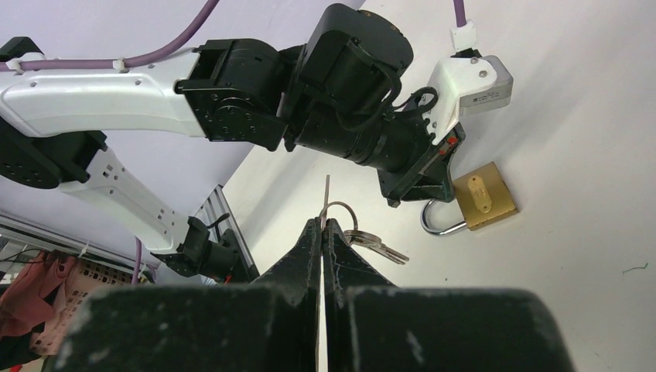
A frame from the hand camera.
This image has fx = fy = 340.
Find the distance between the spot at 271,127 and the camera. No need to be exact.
Maybe 10 inches.
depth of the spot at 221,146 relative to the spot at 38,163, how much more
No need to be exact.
21 inches farther.
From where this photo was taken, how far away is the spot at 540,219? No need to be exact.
I'd say 13 inches.
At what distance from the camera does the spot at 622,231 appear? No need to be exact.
Close to 11 inches.
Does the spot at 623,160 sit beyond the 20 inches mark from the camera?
No.
